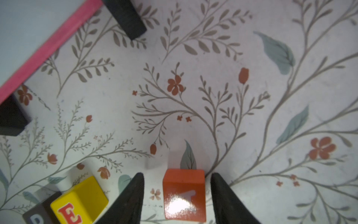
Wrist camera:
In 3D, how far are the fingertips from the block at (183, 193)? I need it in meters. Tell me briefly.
Measured at the fingertips, my distance to the block at (183, 193) is 0.010 meters.
